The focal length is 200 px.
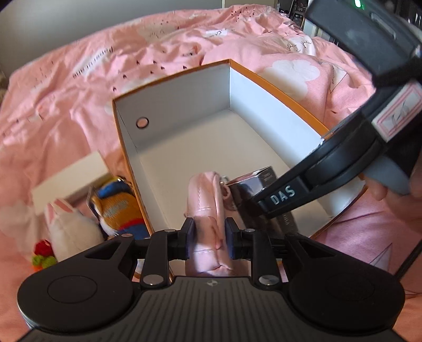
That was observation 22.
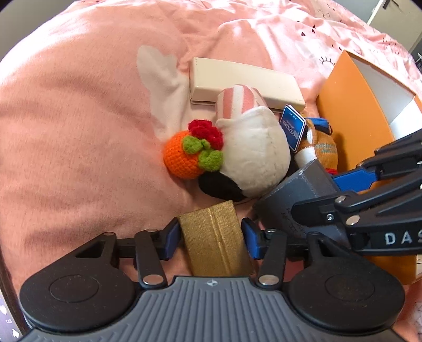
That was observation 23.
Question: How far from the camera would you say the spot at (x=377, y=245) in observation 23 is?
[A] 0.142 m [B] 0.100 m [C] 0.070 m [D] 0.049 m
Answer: C

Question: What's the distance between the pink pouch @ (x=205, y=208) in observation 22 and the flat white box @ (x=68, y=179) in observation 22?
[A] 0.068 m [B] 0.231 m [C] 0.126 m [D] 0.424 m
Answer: B

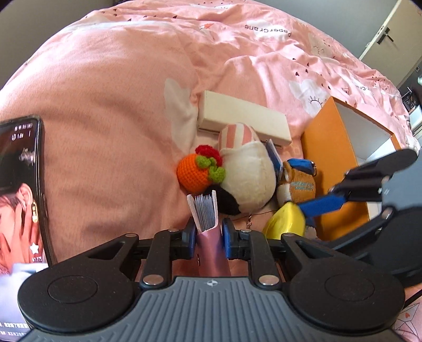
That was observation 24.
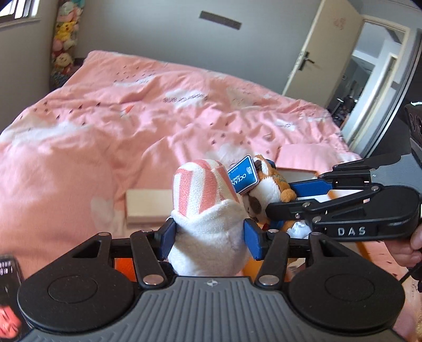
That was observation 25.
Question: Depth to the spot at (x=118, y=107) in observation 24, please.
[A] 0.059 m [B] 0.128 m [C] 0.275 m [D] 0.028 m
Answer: B

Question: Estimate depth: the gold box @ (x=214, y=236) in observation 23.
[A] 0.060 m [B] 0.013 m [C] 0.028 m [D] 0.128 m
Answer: D

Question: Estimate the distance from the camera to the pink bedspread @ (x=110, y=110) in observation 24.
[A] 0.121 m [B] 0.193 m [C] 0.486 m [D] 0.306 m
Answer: A

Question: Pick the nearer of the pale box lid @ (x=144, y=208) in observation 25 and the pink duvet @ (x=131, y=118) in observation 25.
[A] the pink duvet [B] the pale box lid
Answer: B

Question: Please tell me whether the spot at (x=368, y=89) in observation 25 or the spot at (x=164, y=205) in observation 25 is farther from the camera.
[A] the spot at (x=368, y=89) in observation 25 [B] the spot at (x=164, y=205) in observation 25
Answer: A

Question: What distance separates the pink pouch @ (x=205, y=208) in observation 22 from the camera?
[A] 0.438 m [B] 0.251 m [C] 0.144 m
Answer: C

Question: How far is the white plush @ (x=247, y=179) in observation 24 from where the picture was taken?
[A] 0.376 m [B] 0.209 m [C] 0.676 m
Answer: B

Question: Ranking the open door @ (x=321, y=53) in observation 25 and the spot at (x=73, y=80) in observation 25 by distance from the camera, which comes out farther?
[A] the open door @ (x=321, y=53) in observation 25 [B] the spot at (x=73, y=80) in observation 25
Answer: A

